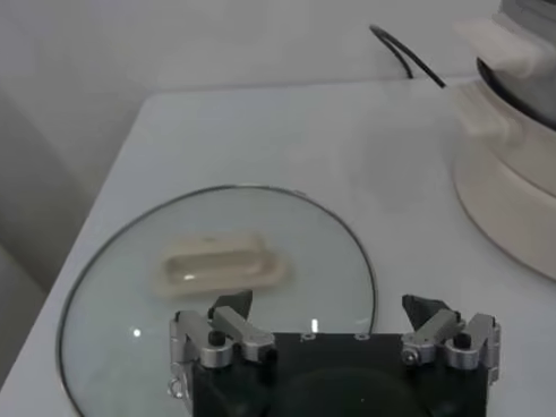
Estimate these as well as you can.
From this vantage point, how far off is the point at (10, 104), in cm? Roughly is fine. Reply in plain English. The estimated depth of the point at (10, 104) from the camera is 66 centimetres.
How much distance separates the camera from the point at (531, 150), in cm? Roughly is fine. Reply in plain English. The range from the camera to the point at (531, 150) is 29 centimetres.
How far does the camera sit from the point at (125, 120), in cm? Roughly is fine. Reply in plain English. Relative to the camera, the point at (125, 120) sits at a depth of 68 centimetres.
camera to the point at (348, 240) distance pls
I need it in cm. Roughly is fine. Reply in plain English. The depth at the point at (348, 240) is 38 centimetres.
